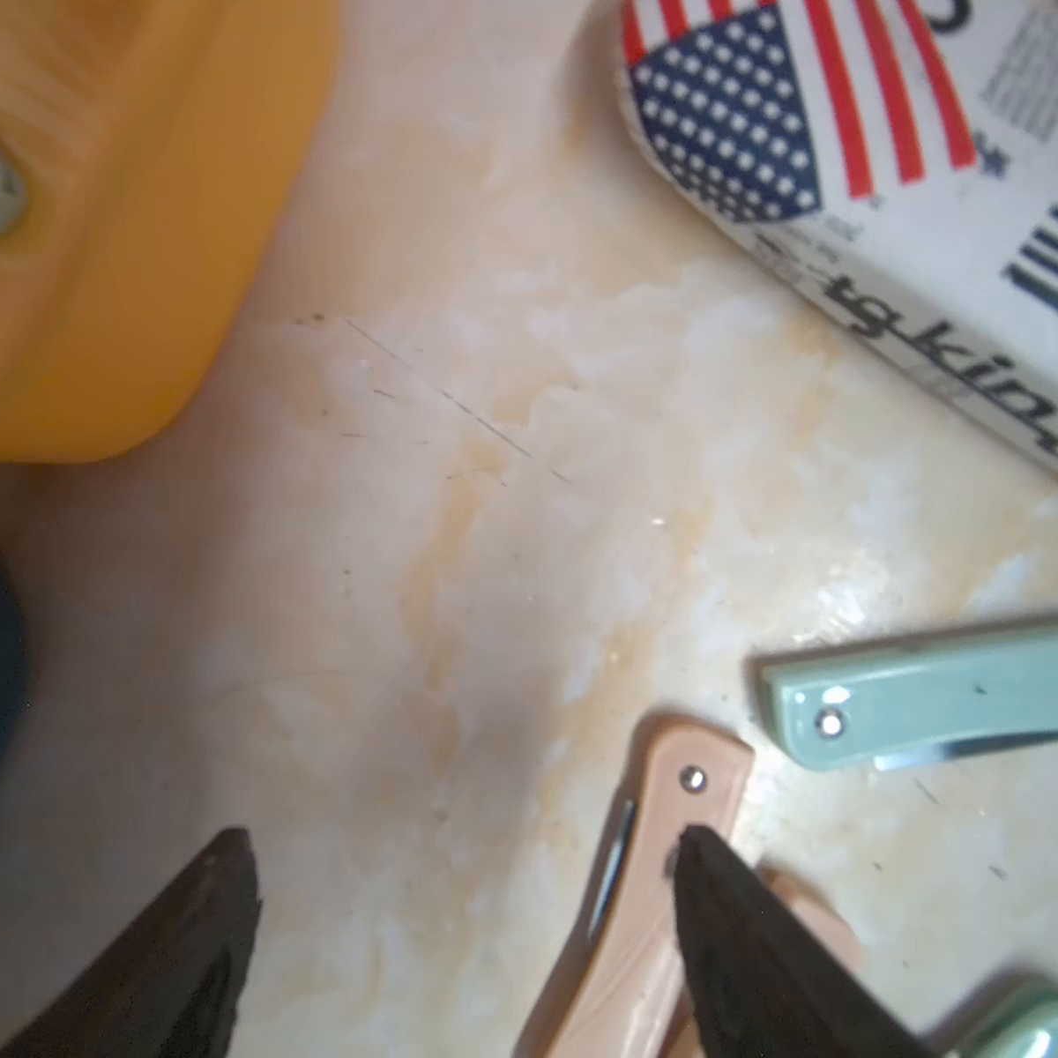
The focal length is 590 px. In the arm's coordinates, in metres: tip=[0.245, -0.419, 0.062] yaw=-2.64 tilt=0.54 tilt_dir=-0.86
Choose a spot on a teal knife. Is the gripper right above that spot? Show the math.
Teal knife: pixel (1017, 689)
Spot straight below the gripper: (485, 755)
Error right in the picture ≈ 0.113 m
Error up in the picture ≈ 0.019 m
Picture right, in the arm's axes = (cos(yaw), sin(yaw)) = (cos(-2.64), sin(-2.64)) = (-0.877, -0.481)
Picture up, in the arm's axes = (-sin(yaw), cos(yaw)) = (0.481, -0.877)
Move = error right × picture right + error up × picture up = 0.113 × (-0.877, -0.481) + 0.019 × (0.481, -0.877) = (-0.090, -0.071) m
New position = tip + move = (0.245, -0.419) + (-0.090, -0.071) = (0.155, -0.490) m
Length of the move = √((-0.090)² + (-0.071)²) = 0.115 m
Lined up (within 0.02 m)? 0.115 ≥ 0.02, so no
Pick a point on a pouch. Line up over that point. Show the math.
Pouch: pixel (978, 228)
Spot straight below the gripper: (485, 755)
Error right in the picture ≈ 0.091 m
Error up in the picture ≈ 0.099 m
Picture right, in the arm's axes = (cos(yaw), sin(yaw)) = (cos(-2.64), sin(-2.64)) = (-0.877, -0.481)
Picture up, in the arm's axes = (-sin(yaw), cos(yaw)) = (0.481, -0.877)
Move = error right × picture right + error up × picture up = 0.091 × (-0.877, -0.481) + 0.099 × (0.481, -0.877) = (-0.032, -0.131) m
New position = tip + move = (0.245, -0.419) + (-0.032, -0.131) = (0.213, -0.550) m
Length of the move = √((-0.032)² + (-0.131)²) = 0.135 m
Lined up to begin with (within 0.02 m)? 0.135 ≥ 0.02, so no
